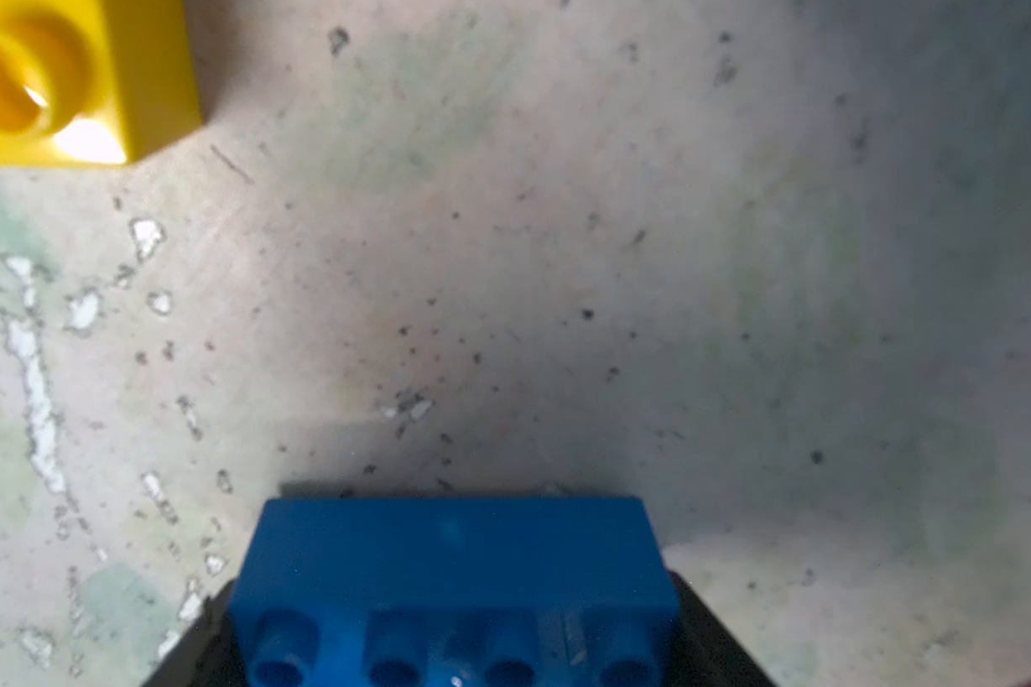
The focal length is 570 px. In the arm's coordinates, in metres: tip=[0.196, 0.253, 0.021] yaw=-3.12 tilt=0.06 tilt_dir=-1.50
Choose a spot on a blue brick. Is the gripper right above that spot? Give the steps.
Blue brick: pixel (452, 592)
Going straight down, the gripper lands at: (440, 595)
Gap right in the image ≈ 0.001 m
Gap up in the image ≈ 0.014 m
Image right, in the arm's axes = (cos(yaw), sin(yaw)) = (cos(-3.12), sin(-3.12)) = (-1.000, -0.022)
Image up, in the arm's axes = (-sin(yaw), cos(yaw)) = (0.022, -1.000)
Move = gap right * image right + gap up * image up = 0.001 * (-1.000, -0.022) + 0.014 * (0.022, -1.000) = (-0.001, -0.014) m
New position = tip + move = (0.196, 0.253) + (-0.001, -0.014) = (0.195, 0.239) m
Distance to move = sqrt((-0.001)^2 + (-0.014)^2) = 0.014 m
Lined up (within 0.02 m)? 0.014 < 0.02, so yes
